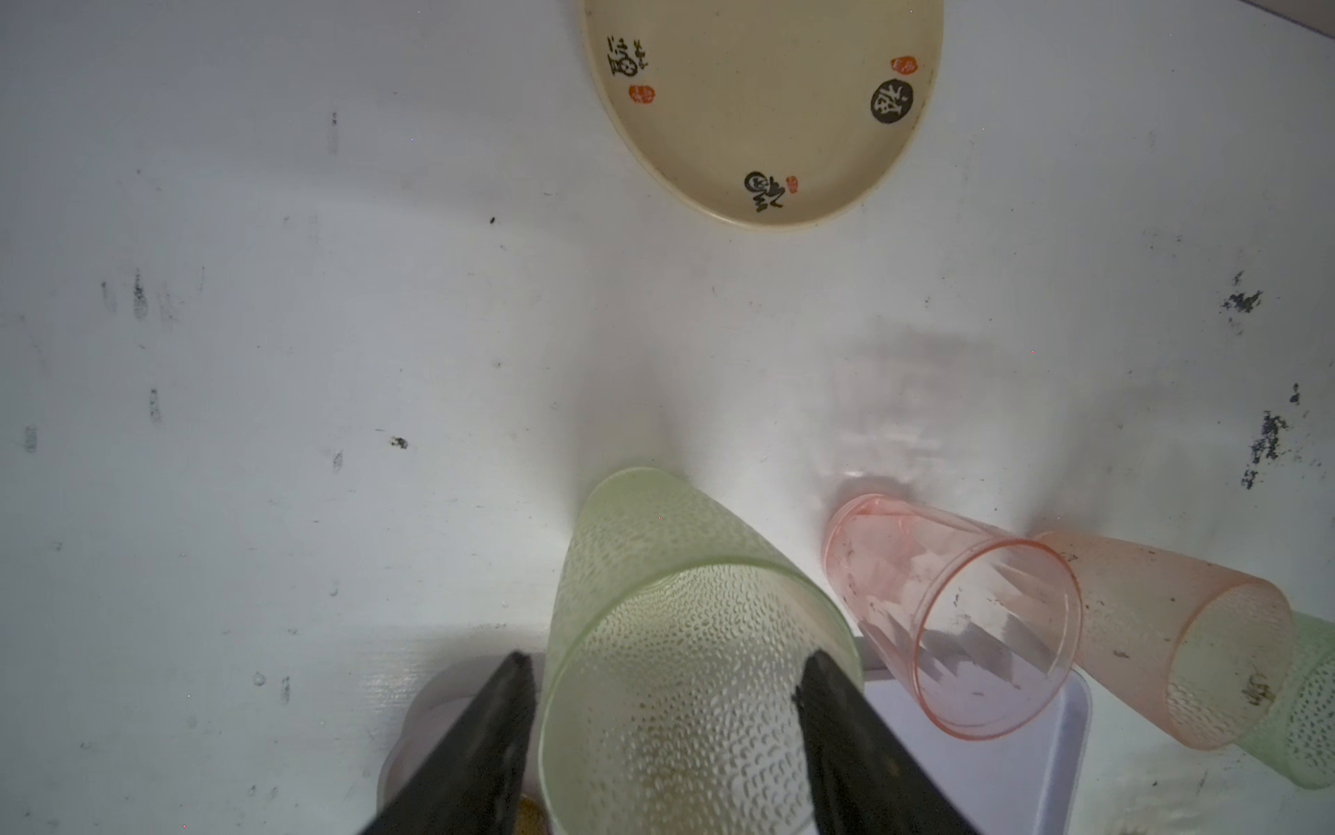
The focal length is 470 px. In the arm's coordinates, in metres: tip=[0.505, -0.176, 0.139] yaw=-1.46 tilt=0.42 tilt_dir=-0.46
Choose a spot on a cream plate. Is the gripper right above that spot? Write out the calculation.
Cream plate: pixel (762, 99)
Where the gripper would land: (601, 497)
Gap right in the picture ≈ 0.070 m
Gap up in the picture ≈ 0.159 m
Picture right, in the arm's axes = (cos(yaw), sin(yaw)) = (cos(-1.46), sin(-1.46)) = (0.111, -0.994)
Picture up, in the arm's axes = (-sin(yaw), cos(yaw)) = (0.994, 0.111)
Move = gap right × picture right + gap up × picture up = 0.070 × (0.111, -0.994) + 0.159 × (0.994, 0.111) = (0.166, -0.052) m
Target = tip + move = (0.505, -0.176) + (0.166, -0.052) = (0.671, -0.228) m
Length of the move = √(0.166² + (-0.052)²) = 0.174 m
Lined up (within 0.02 m)? 0.174 ≥ 0.02, so no
